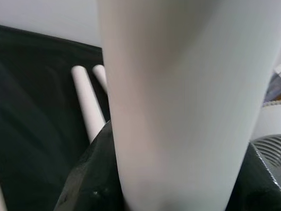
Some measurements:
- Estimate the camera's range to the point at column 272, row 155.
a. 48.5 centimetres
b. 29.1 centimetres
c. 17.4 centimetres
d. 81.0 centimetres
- a. 48.5 centimetres
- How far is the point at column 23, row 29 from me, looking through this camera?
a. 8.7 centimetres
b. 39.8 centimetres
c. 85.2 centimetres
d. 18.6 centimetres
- b. 39.8 centimetres
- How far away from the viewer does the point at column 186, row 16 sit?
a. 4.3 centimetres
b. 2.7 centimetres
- a. 4.3 centimetres
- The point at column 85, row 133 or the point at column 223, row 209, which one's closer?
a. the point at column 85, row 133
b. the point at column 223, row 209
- b. the point at column 223, row 209
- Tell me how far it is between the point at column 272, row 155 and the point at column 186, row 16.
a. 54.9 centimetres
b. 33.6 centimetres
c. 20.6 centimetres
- a. 54.9 centimetres
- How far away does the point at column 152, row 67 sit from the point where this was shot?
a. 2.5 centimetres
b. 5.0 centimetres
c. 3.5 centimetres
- b. 5.0 centimetres
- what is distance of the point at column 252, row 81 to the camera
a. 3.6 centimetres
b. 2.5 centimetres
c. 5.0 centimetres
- c. 5.0 centimetres
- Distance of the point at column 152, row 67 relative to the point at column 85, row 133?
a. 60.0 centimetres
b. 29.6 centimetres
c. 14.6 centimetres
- b. 29.6 centimetres
